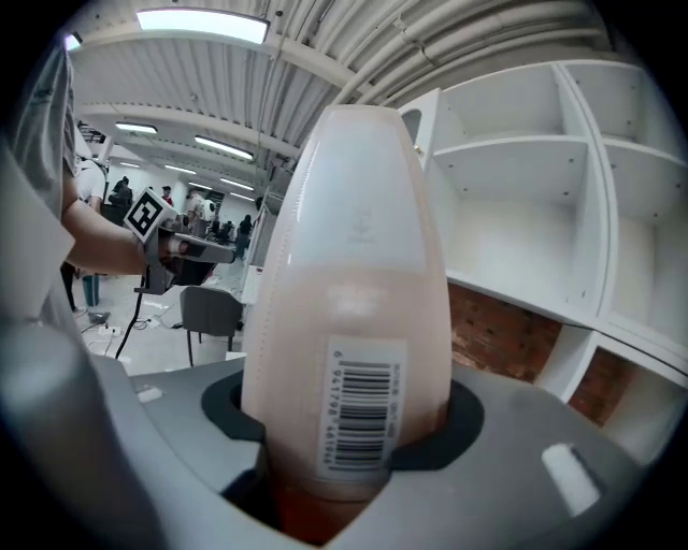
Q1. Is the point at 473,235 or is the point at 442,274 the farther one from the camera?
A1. The point at 473,235.

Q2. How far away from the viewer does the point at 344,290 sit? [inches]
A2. Approx. 2.5 inches.

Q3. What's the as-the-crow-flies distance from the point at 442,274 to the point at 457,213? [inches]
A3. Approx. 23.6 inches.

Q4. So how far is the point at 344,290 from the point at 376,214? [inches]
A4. Approx. 1.6 inches.

